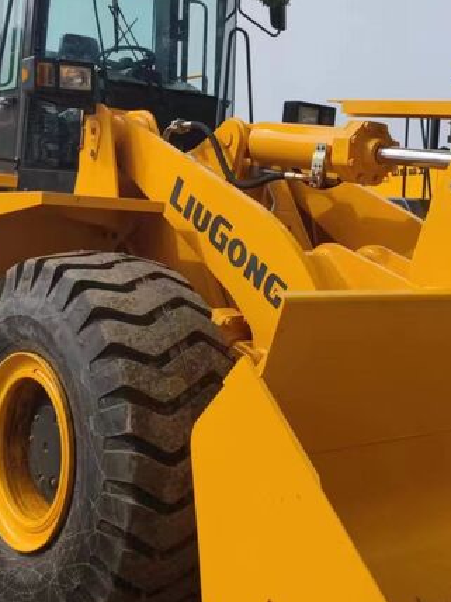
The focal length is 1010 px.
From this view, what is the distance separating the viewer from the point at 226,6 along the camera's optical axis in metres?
5.28

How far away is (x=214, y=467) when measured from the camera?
2635 mm

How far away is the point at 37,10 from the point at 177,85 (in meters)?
0.77

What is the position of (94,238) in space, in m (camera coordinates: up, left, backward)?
(0.27, 0.55, -4.35)

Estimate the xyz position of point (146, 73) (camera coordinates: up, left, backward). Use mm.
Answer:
(1115, 384, -4978)

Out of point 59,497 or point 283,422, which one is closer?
point 283,422

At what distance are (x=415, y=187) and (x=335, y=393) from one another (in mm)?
5992

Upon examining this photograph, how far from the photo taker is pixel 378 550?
3.03 m

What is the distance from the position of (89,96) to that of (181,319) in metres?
1.52

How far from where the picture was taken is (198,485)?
8.74 feet

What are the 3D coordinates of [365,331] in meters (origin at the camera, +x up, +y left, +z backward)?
(-0.08, -0.39, -2.83)

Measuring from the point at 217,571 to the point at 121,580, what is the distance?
2.14 ft

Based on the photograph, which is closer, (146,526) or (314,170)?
(146,526)

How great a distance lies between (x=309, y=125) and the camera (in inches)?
166

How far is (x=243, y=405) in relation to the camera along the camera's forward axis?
2.60 m

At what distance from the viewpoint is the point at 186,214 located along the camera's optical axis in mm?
3868

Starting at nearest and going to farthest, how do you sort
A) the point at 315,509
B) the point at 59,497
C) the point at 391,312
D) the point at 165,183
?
the point at 315,509, the point at 391,312, the point at 59,497, the point at 165,183

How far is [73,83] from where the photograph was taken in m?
4.37

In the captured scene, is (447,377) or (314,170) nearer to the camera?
(447,377)

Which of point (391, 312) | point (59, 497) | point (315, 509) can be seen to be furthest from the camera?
point (59, 497)

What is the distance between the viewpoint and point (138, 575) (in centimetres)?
313

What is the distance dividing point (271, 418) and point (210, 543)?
1.17ft

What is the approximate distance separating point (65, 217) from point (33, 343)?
2.70 ft
